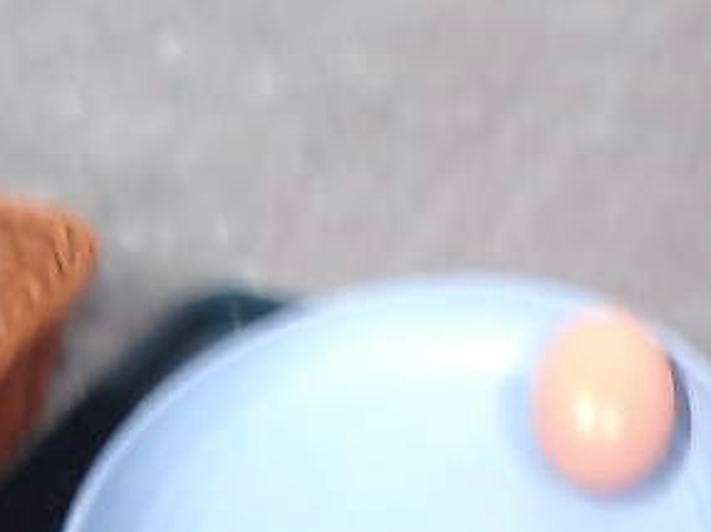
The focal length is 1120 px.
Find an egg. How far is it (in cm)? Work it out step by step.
Location: (605, 382)
Opposite edges: (604, 310), (604, 493)
Size in pixels = 493 - 310 = 183 px
Real size ≈ 5.7 cm
Distance = focal length · real size / size in pixels = 1120 · 5.7 / 183 = 34.9 cm
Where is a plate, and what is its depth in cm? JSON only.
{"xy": [293, 491], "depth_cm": 35.4}
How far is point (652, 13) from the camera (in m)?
0.592
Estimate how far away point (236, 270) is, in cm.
45.9
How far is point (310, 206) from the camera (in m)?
0.491
